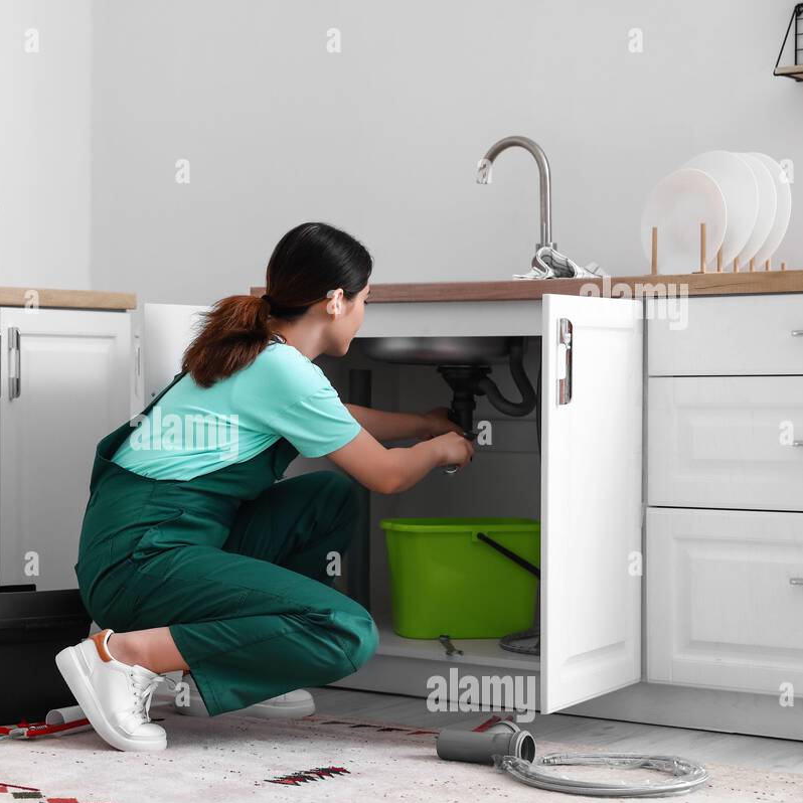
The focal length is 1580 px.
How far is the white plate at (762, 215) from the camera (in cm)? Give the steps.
Edges: (752, 153), (755, 257)
Real size ≈ 20.6 cm
Size in pixels = √((755 - 752)² + (257 - 153)²) = 104 px
Depth = focal length × real size / size in pixels = 1580 × 20.6 / 104 = 313.0 cm
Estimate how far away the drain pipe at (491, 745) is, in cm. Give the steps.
Edges: (435, 749), (534, 739)
Real size ≈ 16.3 cm
Size in pixels = √((534 - 435)² + (749 - 739)²) = 100 px
Depth = focal length × real size / size in pixels = 1580 × 16.3 / 100 = 257.5 cm
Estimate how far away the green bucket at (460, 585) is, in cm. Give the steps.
Edges: (388, 578), (540, 578)
Real size ≈ 31.6 cm
Size in pixels = 540 - 388 = 152 px
Depth = focal length × real size / size in pixels = 1580 × 31.6 / 152 = 328.5 cm
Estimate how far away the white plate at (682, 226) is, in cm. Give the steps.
Edges: (683, 166), (683, 273)
Real size ≈ 21.5 cm
Size in pixels = 273 - 166 = 107 px
Depth = focal length × real size / size in pixels = 1580 × 21.5 / 107 = 317.5 cm
